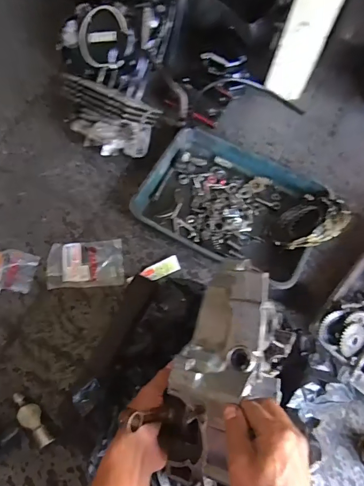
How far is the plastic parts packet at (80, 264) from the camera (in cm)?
76.5
